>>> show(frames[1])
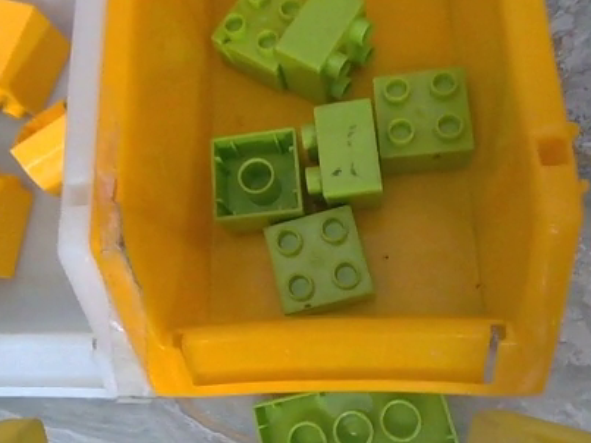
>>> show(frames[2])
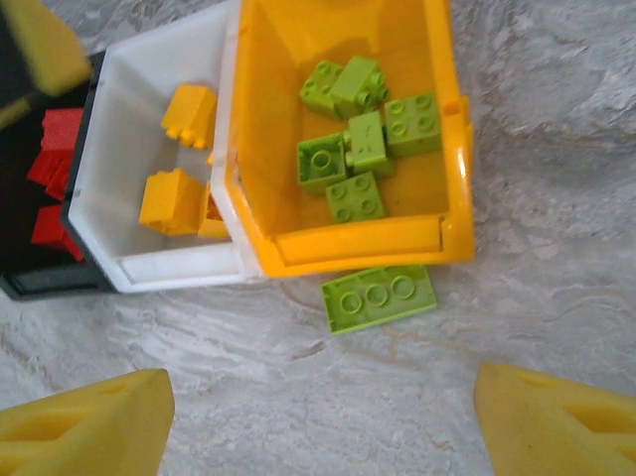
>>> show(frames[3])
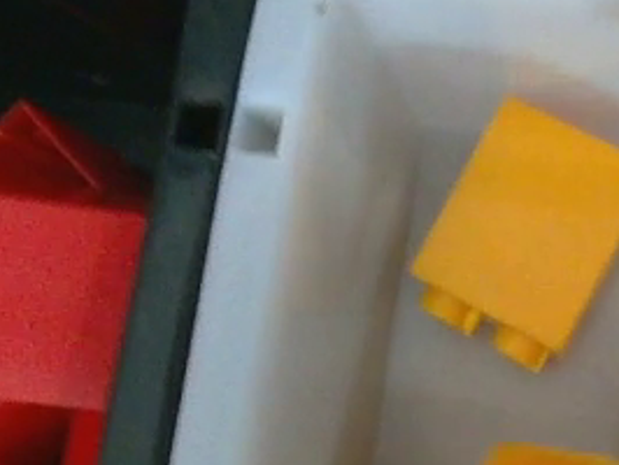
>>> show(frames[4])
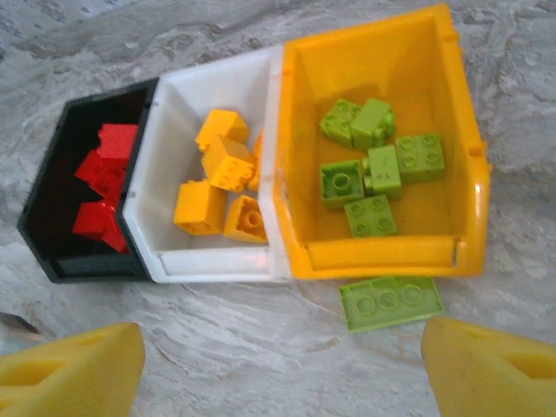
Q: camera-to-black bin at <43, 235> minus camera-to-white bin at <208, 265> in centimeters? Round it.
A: Approximately 5 cm.
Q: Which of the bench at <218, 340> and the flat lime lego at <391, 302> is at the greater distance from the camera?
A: I'd go with the bench.
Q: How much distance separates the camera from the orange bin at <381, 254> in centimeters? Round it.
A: 22 cm from the camera.
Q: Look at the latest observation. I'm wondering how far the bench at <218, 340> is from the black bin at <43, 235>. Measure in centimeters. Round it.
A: Approximately 19 cm.
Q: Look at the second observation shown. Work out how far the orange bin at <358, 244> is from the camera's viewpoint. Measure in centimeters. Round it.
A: 21 cm or so.
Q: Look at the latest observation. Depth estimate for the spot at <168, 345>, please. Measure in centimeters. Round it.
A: 29 cm, roughly.
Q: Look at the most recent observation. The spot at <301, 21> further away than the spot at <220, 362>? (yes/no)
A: Yes.
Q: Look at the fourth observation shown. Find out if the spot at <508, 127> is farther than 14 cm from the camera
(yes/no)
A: Yes.
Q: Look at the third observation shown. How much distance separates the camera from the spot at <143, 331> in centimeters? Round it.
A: Approximately 13 cm.
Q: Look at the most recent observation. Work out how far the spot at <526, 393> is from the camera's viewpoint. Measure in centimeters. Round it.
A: Its depth is about 6 cm.
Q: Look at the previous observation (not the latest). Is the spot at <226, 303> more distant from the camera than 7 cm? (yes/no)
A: Yes.
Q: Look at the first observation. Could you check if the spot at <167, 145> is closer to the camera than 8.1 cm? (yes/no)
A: No.
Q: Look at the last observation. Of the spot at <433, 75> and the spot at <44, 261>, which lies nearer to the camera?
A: The spot at <433, 75> is closer to the camera.
